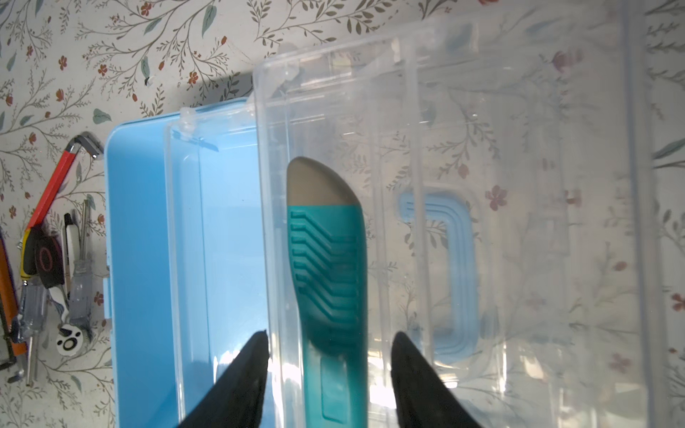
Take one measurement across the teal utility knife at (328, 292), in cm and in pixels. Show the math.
Actual size ≈ 2.9 cm
Edges: (295, 293), (366, 291)
Size in pixels = sqrt((366 - 295)^2 + (293 - 291)^2) = 71 px
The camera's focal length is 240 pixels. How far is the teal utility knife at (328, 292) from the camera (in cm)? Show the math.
Distance = focal length * actual size / size in pixels = 240 * 2.9 / 71 = 9.8 cm
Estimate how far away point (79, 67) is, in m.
0.31
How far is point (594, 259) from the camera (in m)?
0.17
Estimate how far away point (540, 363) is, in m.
0.18
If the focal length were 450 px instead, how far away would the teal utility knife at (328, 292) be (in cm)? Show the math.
Distance = focal length * actual size / size in pixels = 450 * 2.9 / 71 = 18.4 cm
